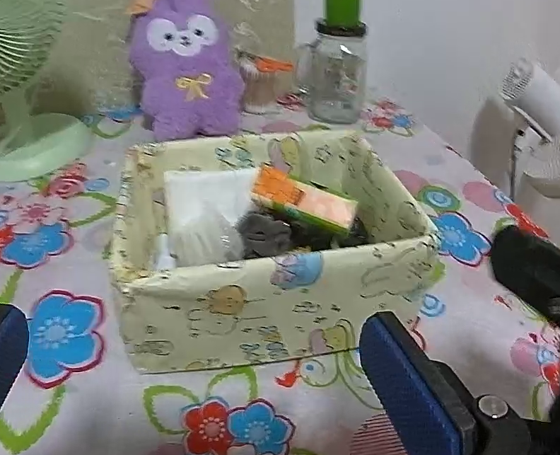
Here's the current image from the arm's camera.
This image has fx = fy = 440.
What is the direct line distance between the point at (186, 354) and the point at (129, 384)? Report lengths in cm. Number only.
5.2
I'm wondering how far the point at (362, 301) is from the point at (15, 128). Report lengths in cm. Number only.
47.0
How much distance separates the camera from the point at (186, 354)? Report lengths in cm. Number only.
26.3
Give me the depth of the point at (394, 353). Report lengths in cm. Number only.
10.5
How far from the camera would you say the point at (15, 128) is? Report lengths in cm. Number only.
47.1
